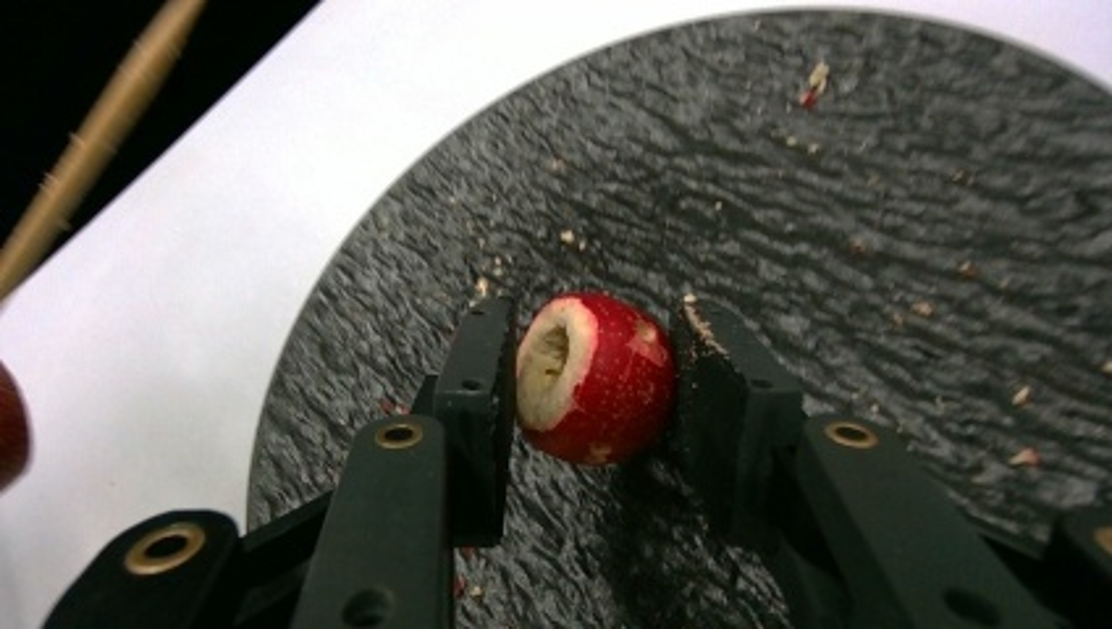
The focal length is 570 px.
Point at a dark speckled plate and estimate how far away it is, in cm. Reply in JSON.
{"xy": [890, 216], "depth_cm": 12.2}
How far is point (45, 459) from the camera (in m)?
0.25
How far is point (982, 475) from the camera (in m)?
0.09
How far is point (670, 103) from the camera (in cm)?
17.0
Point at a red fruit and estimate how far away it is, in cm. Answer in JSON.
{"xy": [596, 365], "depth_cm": 9.1}
